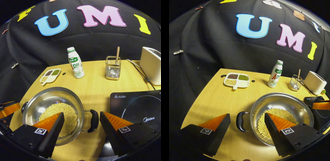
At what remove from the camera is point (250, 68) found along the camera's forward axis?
0.70 metres

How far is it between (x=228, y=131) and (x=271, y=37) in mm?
803

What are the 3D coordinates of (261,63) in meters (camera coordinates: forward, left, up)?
(0.692, -0.121, 0.187)

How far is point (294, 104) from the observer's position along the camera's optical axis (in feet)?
0.92

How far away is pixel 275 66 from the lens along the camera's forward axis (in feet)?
1.36

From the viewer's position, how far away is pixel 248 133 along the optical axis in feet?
0.60

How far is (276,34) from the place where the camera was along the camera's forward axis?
516 millimetres

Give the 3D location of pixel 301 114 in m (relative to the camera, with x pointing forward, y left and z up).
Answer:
(0.238, -0.254, -0.183)

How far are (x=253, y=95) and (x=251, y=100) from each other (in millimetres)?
45

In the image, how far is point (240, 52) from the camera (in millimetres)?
596

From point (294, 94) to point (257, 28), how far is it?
26.79 inches

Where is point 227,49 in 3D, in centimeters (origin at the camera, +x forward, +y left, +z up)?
(54.6, 18.5, 30.3)

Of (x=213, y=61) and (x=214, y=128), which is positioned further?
(x=213, y=61)

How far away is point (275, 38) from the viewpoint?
1.784 feet

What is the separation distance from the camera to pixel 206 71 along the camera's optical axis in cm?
60.5

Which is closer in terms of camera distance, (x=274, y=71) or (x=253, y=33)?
(x=274, y=71)

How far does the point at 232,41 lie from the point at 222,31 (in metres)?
0.14

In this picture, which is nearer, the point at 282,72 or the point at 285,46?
the point at 285,46

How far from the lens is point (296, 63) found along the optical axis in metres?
0.69

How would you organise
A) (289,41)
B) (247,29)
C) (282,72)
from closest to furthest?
(247,29) → (289,41) → (282,72)

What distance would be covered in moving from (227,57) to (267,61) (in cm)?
39.0

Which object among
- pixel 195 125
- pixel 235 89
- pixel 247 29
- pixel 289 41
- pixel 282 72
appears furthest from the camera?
pixel 282 72

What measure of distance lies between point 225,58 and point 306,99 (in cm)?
70.6
